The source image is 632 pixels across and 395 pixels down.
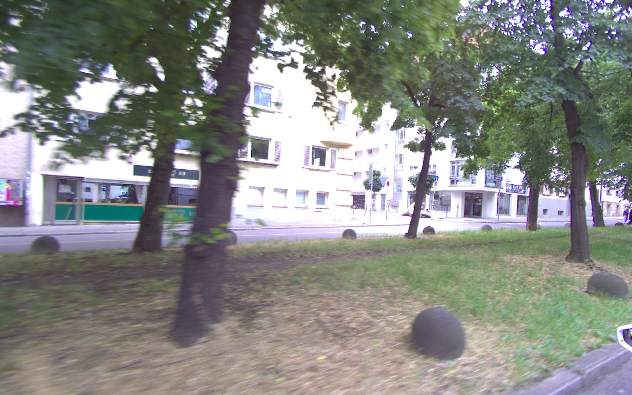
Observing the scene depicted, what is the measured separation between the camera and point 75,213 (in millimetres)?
14811

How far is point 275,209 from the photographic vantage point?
19346mm

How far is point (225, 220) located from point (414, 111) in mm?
2493

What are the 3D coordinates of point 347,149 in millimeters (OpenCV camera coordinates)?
(1924, -3280, 21853)

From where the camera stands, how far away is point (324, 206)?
21.1 m

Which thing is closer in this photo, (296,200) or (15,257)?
(15,257)

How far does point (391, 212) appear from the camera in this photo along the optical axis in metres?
31.0

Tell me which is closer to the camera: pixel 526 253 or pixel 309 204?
pixel 526 253

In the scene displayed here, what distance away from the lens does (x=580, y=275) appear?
19.3 feet

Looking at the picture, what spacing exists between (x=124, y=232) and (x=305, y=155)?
36.0 feet

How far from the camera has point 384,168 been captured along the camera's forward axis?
41834 millimetres

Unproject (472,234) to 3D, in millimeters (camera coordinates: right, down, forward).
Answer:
(5289, 1142, 11121)

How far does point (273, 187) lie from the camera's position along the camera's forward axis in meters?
19.6

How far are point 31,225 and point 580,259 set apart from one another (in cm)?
1813

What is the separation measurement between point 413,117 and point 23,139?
16.6 m

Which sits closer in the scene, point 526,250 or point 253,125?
point 253,125

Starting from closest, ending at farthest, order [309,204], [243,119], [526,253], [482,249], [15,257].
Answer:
[243,119]
[15,257]
[526,253]
[482,249]
[309,204]

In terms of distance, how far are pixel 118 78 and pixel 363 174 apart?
41.7 m

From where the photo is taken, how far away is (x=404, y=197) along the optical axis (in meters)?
36.8

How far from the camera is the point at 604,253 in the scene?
772 centimetres

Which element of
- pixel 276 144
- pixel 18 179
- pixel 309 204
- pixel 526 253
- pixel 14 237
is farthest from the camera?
pixel 309 204

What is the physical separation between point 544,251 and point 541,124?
18.3 ft

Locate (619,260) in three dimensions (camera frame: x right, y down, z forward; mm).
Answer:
(6752, 1300, 7274)
